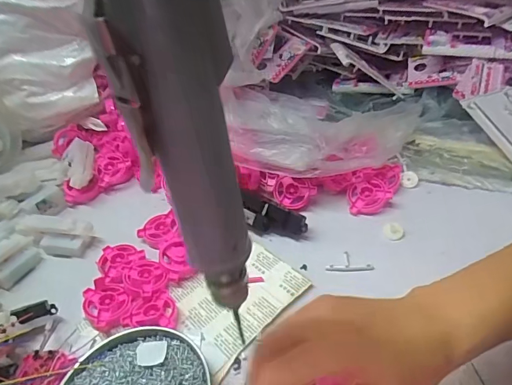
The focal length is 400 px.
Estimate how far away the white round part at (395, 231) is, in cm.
46.8
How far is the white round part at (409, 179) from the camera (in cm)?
52.8
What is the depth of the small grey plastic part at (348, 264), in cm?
44.4
